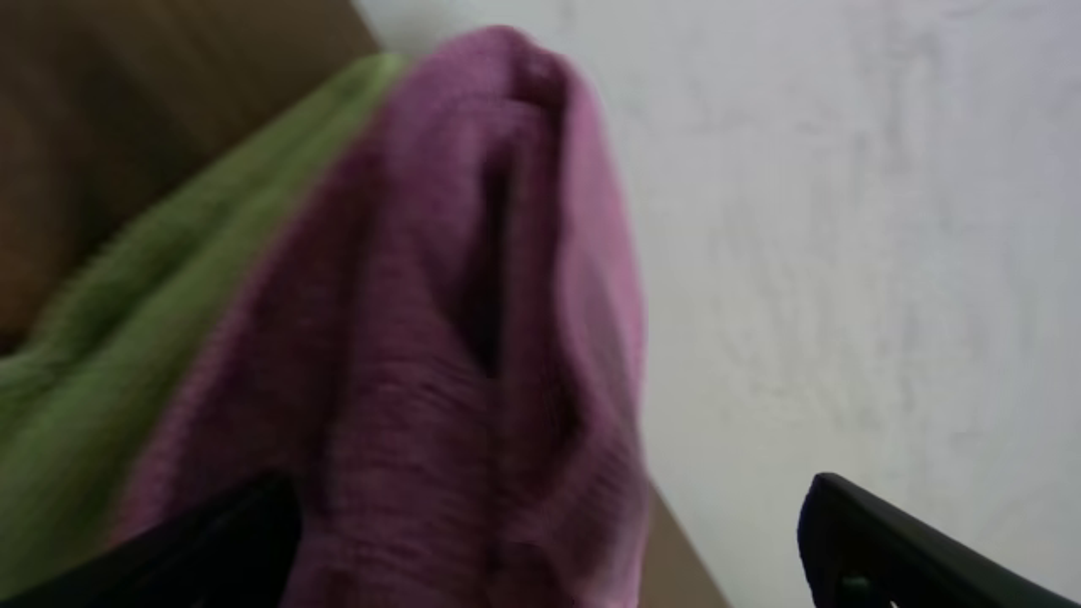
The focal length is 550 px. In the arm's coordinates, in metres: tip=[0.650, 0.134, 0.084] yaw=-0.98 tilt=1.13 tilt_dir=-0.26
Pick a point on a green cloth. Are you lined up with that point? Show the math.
Green cloth: pixel (92, 377)
Where the gripper would land if it went straight down: (256, 465)
Error right in the image ≈ -0.044 m
Error up in the image ≈ 0.020 m
Image right, in the arm's axes = (cos(yaw), sin(yaw)) = (cos(-0.98), sin(-0.98)) = (0.557, -0.830)
Image up, in the arm's axes = (-sin(yaw), cos(yaw)) = (0.830, 0.557)
Move = error right × image right + error up × image up = -0.044 × (0.557, -0.830) + 0.020 × (0.830, 0.557) = (-0.008, 0.048) m
Goal = tip + move = (0.650, 0.134) + (-0.008, 0.048) = (0.642, 0.182) m
Length of the move = √((-0.008)² + 0.048²) = 0.049 m
Lined up (within 0.02 m)? 0.049 ≥ 0.02, so no
